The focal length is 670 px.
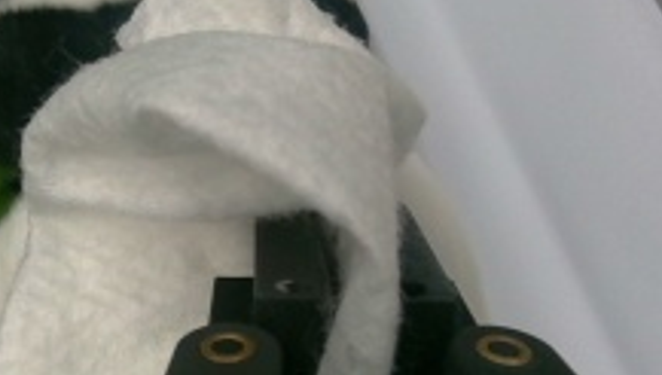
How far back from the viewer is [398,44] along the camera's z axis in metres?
0.285

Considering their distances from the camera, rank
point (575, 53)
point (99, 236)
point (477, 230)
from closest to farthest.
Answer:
point (99, 236) < point (477, 230) < point (575, 53)

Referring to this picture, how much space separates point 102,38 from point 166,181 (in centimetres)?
6.1

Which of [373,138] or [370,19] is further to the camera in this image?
[370,19]

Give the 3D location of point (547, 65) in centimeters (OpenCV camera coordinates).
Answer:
(8.8, -5.0, 28.3)

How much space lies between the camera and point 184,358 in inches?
2.67

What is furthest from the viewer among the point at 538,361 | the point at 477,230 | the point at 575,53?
the point at 575,53

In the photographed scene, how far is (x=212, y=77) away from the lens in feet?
0.278

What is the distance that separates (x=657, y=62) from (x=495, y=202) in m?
0.094

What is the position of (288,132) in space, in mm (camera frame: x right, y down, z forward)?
(-5, -7, 82)

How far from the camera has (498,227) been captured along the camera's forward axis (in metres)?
0.255

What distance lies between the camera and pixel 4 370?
93mm

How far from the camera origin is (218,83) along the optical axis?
8.4 centimetres

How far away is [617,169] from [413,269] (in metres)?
0.207

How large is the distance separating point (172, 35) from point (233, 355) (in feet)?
0.169

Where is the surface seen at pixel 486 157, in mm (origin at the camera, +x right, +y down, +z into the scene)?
(60, -12, 266)

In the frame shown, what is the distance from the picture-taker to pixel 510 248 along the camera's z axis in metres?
0.252

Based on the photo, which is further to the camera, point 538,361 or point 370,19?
point 370,19

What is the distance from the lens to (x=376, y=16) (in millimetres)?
291

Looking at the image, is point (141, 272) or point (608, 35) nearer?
point (141, 272)

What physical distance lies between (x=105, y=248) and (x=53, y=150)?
0.052ft

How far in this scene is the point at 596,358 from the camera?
23.7 cm
